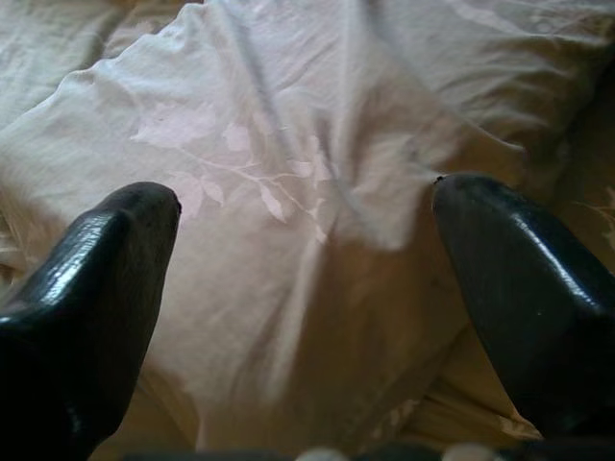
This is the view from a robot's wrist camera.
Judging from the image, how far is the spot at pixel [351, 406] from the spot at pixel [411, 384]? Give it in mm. 52 mm
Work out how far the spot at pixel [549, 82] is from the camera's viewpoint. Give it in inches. 9.9 in
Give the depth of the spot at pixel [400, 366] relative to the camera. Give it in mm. 203 mm
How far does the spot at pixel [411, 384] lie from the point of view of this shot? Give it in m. 0.228 m
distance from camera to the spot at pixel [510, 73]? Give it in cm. 24.5 cm
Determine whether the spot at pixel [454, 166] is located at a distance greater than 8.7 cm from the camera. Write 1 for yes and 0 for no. 1
